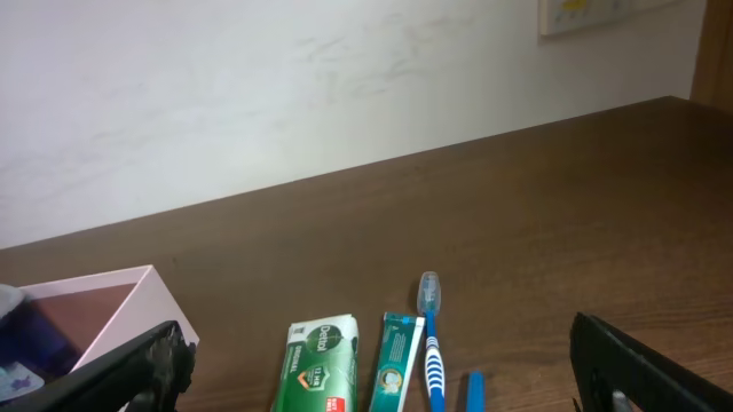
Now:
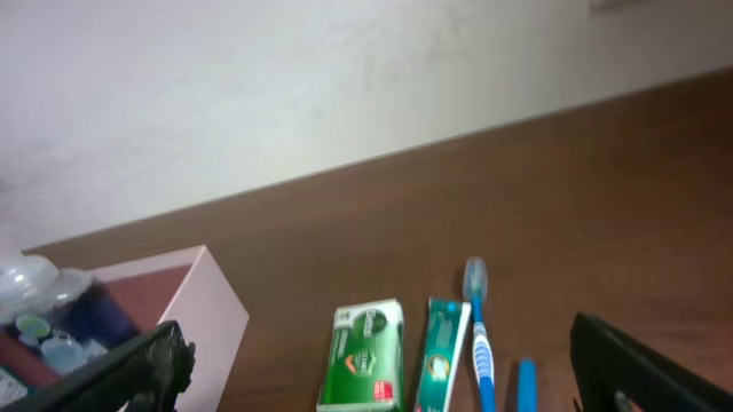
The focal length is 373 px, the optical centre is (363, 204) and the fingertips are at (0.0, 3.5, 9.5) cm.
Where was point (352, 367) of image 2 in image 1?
[305, 383]
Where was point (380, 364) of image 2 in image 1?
[333, 379]
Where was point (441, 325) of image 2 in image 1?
[395, 339]
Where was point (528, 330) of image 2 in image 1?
[478, 342]
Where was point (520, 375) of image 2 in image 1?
[470, 387]
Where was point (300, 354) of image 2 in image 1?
[251, 371]
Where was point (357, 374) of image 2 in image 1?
[310, 390]
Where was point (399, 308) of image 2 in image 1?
[354, 323]
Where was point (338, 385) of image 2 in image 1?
[290, 401]
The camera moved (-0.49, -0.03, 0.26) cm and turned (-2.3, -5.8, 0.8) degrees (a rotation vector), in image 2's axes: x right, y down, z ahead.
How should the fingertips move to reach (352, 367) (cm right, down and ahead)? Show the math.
Same point in image 1: (305, 383)
Lens distortion: small
With the camera's turn undone = (305, 383) rotated by (2.3, 5.8, -0.8) degrees = (346, 364)
Parallax in x = 346 − 352 = -6 px, too small to triangulate
Depth by eye ≈ 25.0 cm
Right of the camera = (x − centre x) × depth ÷ focal length = (352 − 363) × 25.0 ÷ 373 = -0.7 cm
Down from the camera = (y − centre y) × depth ÷ focal length = (367 − 204) × 25.0 ÷ 373 = 10.9 cm
Offset = (right, down, depth) − fingertips = (-0.7, 10.9, 25.0) − (0.0, 3.5, 9.5) = (-0.7, 7.4, 15.5) cm
Between the fingers? no
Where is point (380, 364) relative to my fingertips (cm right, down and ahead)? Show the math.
Same point in image 1: (333, 379)
Lens distortion: small
With the camera's turn undone = (333, 379) rotated by (2.3, 5.8, -0.8) degrees = (373, 361)
Parallax in x = 373 − 380 = -7 px, too small to triangulate
Depth by eye ≈ 24.8 cm
Right of the camera = (x − centre x) × depth ÷ focal length = (380 − 363) × 24.8 ÷ 373 = 1.1 cm
Down from the camera = (y − centre y) × depth ÷ focal length = (364 − 204) × 24.8 ÷ 373 = 10.6 cm
Offset = (right, down, depth) − fingertips = (1.1, 10.6, 24.8) − (0.0, 3.5, 9.5) = (1.1, 7.1, 15.3) cm
Between the fingers? no
